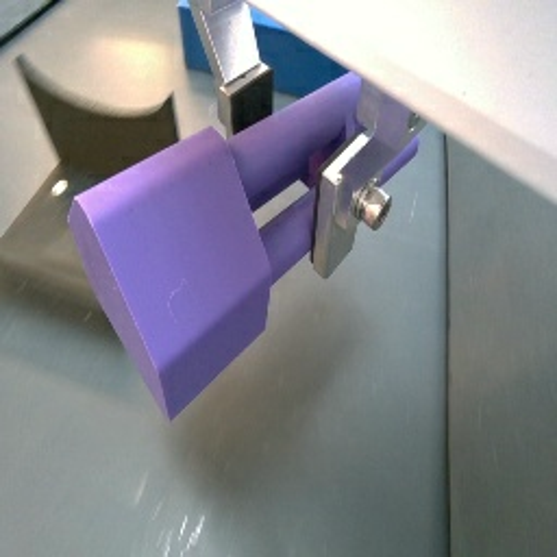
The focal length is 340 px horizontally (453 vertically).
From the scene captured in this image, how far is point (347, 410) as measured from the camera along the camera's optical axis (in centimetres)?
20.8

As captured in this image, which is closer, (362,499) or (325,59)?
(362,499)

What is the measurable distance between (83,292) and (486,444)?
0.23 meters

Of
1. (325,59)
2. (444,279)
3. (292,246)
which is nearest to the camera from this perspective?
(292,246)

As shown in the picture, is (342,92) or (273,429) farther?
(273,429)

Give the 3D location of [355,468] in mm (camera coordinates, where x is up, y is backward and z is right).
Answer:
(-81, -192, 48)

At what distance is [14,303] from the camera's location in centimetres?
23.4

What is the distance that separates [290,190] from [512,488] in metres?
0.21

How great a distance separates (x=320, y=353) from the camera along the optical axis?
0.22 meters

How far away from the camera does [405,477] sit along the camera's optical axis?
191 mm

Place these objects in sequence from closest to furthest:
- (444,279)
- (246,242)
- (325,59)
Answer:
(246,242) → (444,279) → (325,59)

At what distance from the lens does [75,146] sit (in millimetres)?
272

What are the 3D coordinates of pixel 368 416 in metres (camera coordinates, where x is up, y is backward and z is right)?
(-0.063, -0.206, 0.059)

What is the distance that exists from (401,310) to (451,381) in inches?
1.94

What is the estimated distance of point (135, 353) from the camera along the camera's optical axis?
0.09 metres

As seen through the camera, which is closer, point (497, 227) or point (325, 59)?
point (497, 227)

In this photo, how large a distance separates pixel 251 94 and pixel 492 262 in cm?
18.6

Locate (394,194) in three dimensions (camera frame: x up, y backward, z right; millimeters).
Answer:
(55, -296, 107)

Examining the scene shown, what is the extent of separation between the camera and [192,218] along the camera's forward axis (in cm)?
8.6

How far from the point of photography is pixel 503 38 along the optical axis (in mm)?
48

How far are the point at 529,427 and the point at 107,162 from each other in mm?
307

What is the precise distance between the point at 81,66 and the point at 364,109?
38.6 centimetres

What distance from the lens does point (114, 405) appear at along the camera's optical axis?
20.4 centimetres
